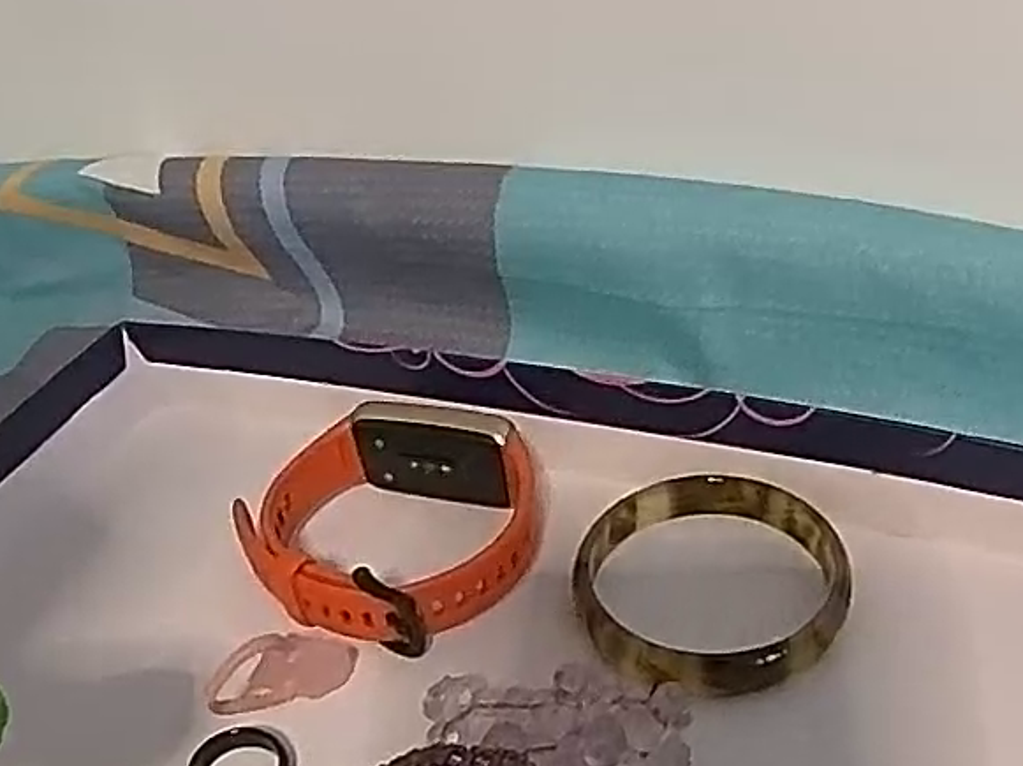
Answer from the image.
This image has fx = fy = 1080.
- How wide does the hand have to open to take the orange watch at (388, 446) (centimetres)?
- ~6.8 cm
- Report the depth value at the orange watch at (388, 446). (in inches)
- ~10.6 in
